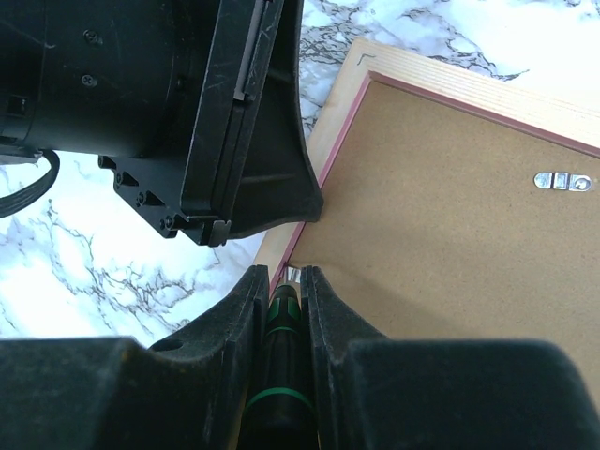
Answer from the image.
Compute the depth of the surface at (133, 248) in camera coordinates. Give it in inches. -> 10.2 in, roughly.
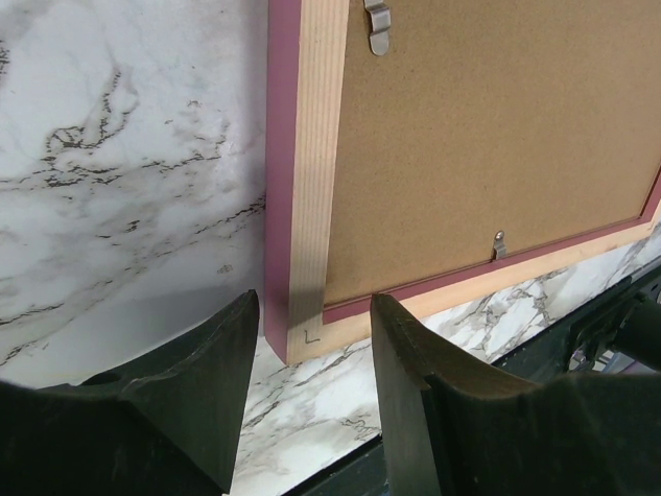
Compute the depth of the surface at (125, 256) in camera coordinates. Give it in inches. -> 5.0 in, roughly.
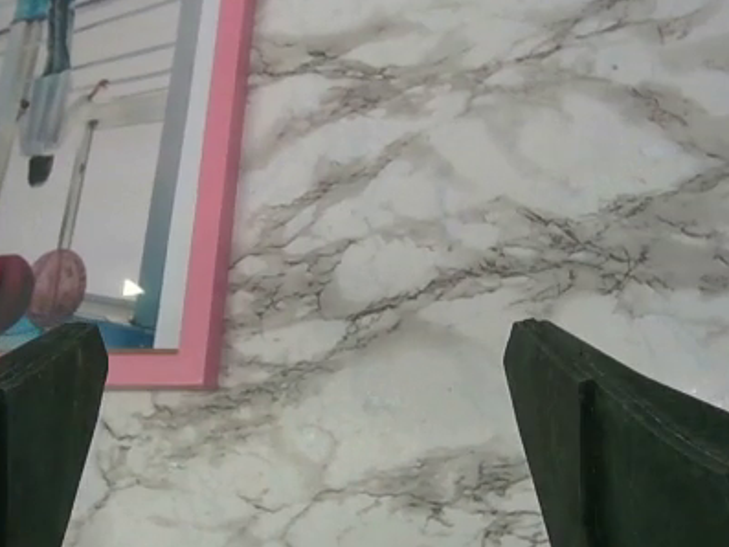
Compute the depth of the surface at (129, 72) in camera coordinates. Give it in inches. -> 22.3 in, roughly.
